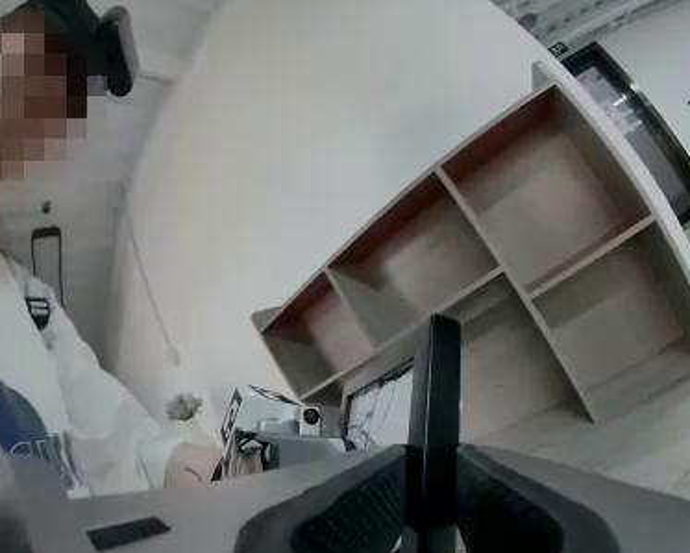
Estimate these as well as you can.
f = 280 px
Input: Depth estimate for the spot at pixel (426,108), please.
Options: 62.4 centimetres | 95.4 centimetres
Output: 62.4 centimetres
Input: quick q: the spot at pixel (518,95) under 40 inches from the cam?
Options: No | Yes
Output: Yes
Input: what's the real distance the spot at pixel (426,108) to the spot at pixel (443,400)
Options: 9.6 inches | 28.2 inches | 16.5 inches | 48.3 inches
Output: 28.2 inches
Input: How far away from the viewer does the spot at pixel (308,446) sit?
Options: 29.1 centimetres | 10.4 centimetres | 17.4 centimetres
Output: 17.4 centimetres
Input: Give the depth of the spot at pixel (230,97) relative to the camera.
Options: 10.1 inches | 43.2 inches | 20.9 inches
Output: 43.2 inches
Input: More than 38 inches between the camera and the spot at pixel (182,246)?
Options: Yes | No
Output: Yes
